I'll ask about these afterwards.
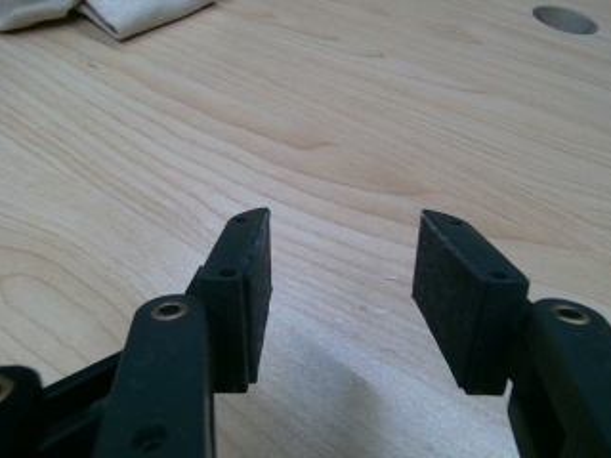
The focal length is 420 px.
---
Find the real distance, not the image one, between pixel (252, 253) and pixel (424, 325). About 80 mm
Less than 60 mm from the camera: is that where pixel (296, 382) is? Nope
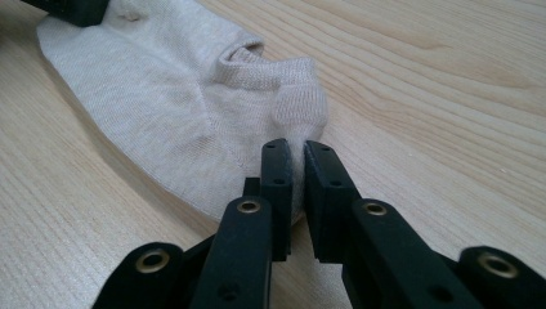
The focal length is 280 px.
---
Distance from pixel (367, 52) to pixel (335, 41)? About 20 mm
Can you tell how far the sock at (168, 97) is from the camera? About 132 mm
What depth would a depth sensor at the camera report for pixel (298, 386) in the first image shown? About 122 mm
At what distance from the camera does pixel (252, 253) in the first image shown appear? About 82 mm
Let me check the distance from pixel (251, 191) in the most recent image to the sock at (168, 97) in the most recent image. About 75 mm
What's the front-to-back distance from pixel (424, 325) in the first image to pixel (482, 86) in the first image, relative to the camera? About 104 mm
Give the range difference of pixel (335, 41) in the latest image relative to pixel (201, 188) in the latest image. About 72 mm
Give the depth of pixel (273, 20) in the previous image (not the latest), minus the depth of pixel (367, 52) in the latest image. 111 mm
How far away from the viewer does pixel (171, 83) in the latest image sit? About 139 mm
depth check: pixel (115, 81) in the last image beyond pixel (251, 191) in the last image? Yep
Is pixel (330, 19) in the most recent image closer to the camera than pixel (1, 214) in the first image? Nope
